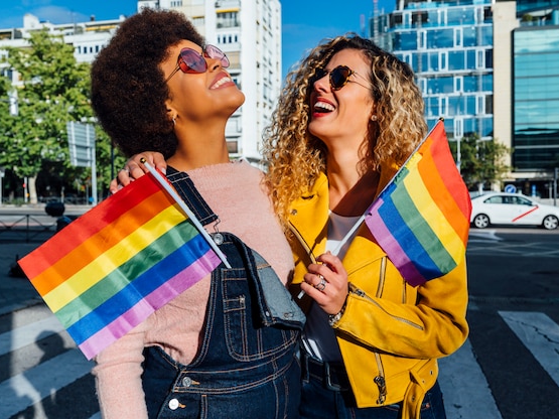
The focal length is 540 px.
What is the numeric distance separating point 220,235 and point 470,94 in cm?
8253

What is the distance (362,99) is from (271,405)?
1.29m

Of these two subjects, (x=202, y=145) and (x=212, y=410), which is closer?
(x=212, y=410)

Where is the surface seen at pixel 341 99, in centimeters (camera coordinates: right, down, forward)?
(26, -46, 229)

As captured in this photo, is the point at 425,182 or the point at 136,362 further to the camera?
the point at 425,182

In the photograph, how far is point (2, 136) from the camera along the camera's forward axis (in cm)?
4292

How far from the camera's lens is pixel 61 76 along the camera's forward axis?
42265mm

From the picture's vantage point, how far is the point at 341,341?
6.08 feet

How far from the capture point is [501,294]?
337 inches

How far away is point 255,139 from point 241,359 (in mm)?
57860

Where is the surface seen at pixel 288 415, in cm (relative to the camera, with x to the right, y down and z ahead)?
(3, 70, 184)

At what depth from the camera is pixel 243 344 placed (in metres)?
1.69

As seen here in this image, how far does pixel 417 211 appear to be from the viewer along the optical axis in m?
1.95

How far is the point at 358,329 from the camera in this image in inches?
68.8

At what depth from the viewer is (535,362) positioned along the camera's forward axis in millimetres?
5258

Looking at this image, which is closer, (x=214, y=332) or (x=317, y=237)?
(x=214, y=332)

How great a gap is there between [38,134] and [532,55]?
2553 inches

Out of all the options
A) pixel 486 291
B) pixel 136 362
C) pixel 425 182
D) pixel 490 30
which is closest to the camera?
pixel 136 362

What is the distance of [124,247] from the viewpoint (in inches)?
67.6

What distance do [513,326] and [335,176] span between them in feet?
17.1

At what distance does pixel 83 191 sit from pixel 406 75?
66595 millimetres

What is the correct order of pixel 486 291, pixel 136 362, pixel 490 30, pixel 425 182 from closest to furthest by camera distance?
pixel 136 362
pixel 425 182
pixel 486 291
pixel 490 30

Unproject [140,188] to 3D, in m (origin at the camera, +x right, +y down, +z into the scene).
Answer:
(-0.44, -0.07, 1.71)
